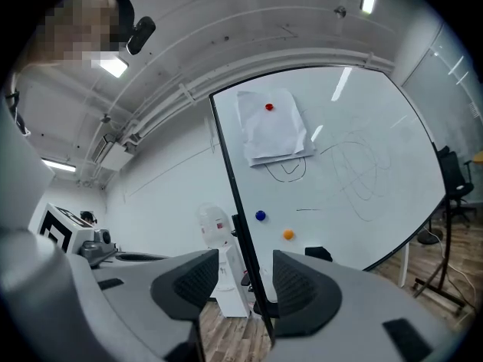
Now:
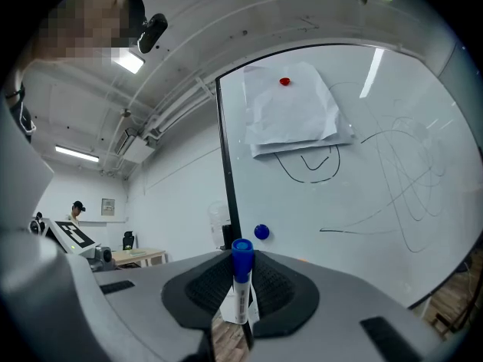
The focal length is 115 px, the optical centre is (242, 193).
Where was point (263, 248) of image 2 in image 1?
[262, 227]
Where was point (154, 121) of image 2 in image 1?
[134, 126]
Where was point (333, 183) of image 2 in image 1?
[302, 181]
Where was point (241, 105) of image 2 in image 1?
[236, 125]
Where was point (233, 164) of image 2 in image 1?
[235, 171]
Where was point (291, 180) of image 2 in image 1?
[276, 181]
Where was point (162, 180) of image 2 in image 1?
[143, 187]
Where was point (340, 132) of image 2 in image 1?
[306, 148]
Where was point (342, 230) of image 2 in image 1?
[310, 209]
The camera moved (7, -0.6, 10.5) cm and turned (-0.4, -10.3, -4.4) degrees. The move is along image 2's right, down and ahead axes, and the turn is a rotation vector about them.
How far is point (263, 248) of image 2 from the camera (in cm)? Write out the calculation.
Same point in image 1: (262, 227)
Lens distortion: small
Corrected for the turn = (262, 227) rotated by (0.4, 10.3, 4.4) degrees = (281, 230)
Parallax in x = 281 - 263 = 18 px
Pixels from centre = 281 - 242 = 39 px
Depth = (focal length × move right - pixels from centre × move ahead) / parallax = (115 × 7 - 39 × 10.5) / 18 = (805 - 409.5) / 18 = 395.5 / 18 = 22.0 cm
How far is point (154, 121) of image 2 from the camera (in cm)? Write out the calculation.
Same point in image 1: (134, 126)
Lens distortion: too large to triangulate
Estimated depth ≈ 161.8 cm
